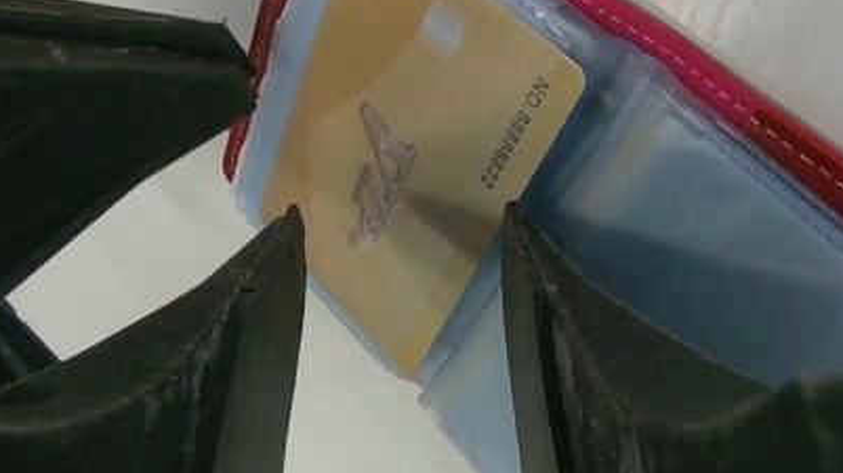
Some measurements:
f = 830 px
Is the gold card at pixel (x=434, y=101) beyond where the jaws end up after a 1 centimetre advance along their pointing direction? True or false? true
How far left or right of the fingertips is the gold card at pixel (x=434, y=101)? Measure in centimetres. 0.6 centimetres to the right
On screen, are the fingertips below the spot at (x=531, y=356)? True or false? false
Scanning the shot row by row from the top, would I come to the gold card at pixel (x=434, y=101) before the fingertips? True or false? true
